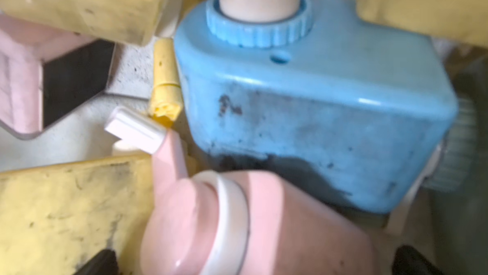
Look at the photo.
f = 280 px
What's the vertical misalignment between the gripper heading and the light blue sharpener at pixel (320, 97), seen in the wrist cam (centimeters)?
Up by 6.0 cm.
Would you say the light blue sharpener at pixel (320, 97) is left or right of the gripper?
Right.
